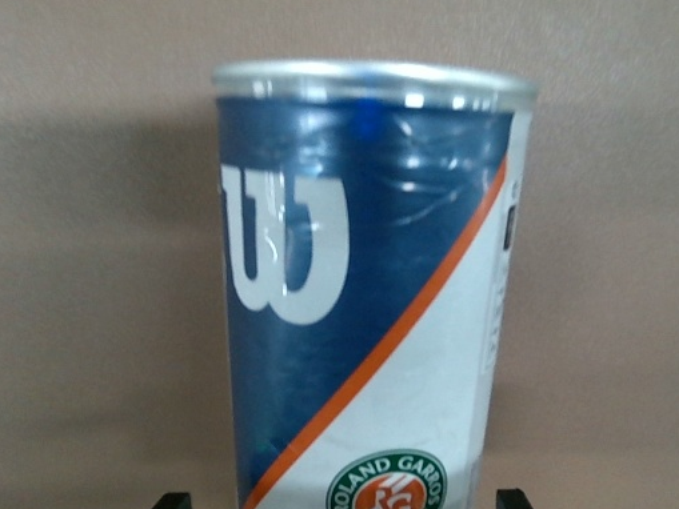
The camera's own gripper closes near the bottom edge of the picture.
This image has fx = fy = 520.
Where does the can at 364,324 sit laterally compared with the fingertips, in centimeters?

right by 0.7

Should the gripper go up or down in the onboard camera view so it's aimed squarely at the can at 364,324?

up

